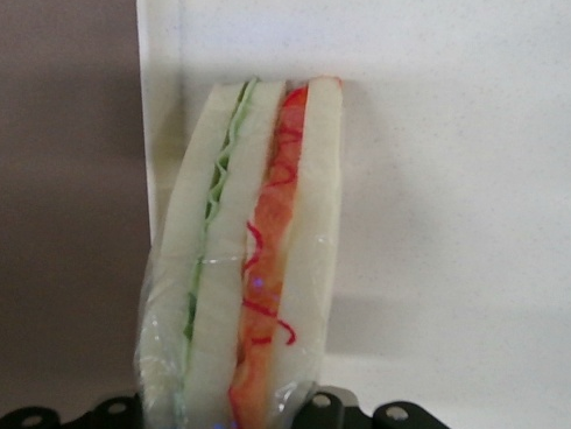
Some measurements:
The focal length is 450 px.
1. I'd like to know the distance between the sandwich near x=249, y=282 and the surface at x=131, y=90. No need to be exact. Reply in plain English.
Roughly 10 cm.
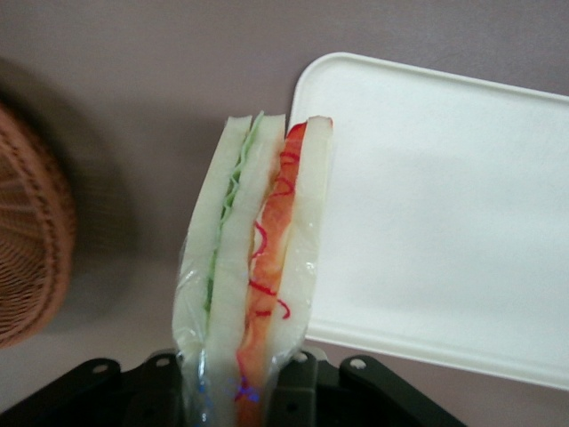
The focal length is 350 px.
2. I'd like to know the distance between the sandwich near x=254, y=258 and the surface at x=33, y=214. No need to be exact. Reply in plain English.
Roughly 30 cm.
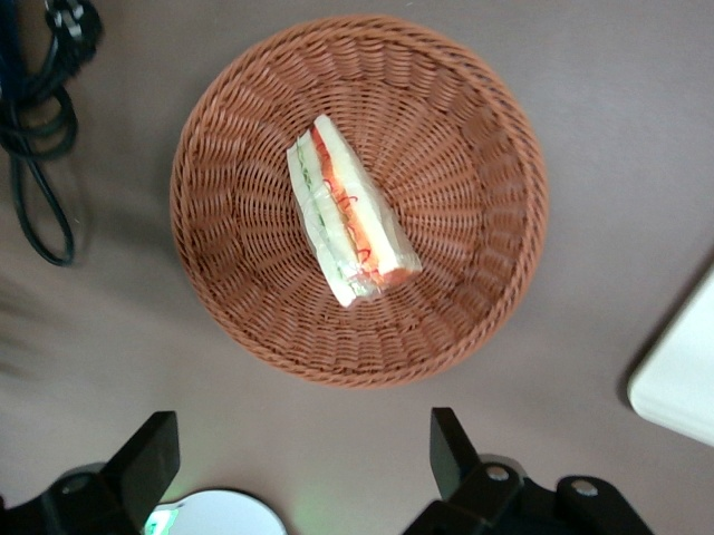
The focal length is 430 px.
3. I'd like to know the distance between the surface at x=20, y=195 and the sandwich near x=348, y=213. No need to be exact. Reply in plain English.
Roughly 32 cm.
